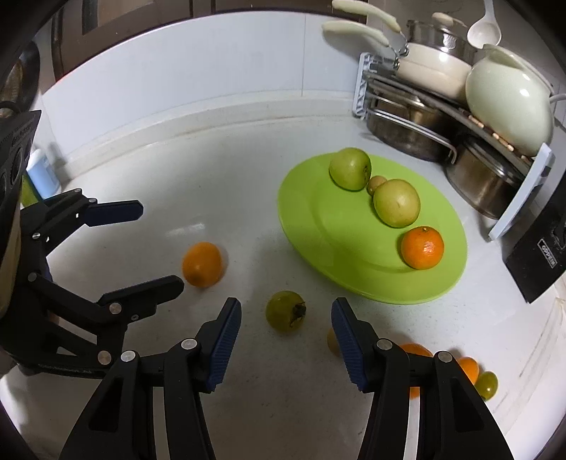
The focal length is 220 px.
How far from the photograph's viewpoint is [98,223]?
0.414 ft

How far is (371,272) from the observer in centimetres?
17.0

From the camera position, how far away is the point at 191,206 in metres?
0.23

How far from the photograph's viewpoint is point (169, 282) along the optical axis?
11.2cm

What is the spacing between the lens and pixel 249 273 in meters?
0.18

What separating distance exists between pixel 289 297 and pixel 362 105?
459 millimetres

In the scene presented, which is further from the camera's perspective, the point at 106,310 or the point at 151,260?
the point at 151,260

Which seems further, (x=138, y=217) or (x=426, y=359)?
(x=138, y=217)

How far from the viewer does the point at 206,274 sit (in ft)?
0.52

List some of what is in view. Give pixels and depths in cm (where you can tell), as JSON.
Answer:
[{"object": "small yellowish fruit", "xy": [333, 341]}, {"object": "little green fruit", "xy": [487, 385]}, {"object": "dark stem", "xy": [299, 311], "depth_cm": 13.9}]

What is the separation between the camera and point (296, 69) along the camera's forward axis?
0.34 meters

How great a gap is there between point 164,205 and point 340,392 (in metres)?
0.27

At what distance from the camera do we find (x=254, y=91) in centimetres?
35.9

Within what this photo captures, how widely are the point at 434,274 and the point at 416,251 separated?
0.03m

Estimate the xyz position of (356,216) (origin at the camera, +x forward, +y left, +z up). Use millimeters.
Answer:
(221, -73, 29)

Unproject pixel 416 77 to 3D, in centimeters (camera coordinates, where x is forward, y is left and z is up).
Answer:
(23.6, -21.9, 27.8)

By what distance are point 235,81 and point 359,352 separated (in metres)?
0.46

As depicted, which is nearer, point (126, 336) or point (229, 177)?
point (126, 336)
